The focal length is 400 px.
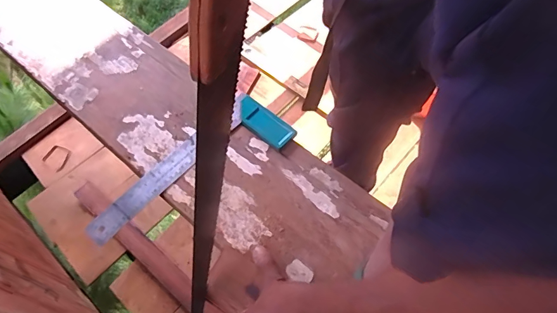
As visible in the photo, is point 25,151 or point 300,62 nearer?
point 25,151

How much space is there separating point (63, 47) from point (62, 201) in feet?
2.370

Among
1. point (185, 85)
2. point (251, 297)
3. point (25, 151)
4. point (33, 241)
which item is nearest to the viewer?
point (251, 297)

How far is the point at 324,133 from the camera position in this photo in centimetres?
135.7

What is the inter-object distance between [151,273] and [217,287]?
734mm

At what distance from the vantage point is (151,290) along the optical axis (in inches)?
42.31

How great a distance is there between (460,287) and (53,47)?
2.240 feet

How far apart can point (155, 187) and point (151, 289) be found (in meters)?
0.664

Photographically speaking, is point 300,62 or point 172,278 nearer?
point 172,278

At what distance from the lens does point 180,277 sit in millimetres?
1127

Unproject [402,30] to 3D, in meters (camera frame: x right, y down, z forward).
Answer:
(0.123, -0.127, 0.427)

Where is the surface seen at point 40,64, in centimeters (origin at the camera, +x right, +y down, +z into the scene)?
(-39.6, -15.4, 62.9)

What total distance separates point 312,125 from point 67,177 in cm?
82.9

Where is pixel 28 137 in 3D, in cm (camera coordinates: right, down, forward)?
(-86.1, -6.5, 129.0)

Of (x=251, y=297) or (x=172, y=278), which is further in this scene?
(x=172, y=278)

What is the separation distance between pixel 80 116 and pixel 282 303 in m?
0.417

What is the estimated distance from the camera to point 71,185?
4.048 feet

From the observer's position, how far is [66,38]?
0.662 meters

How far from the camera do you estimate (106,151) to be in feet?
4.219

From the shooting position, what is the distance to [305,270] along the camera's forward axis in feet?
1.602

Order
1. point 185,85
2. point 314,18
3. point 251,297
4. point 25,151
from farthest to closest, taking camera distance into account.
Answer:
point 314,18 > point 25,151 > point 185,85 > point 251,297

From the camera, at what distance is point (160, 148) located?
0.563m

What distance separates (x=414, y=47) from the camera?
1.389 ft
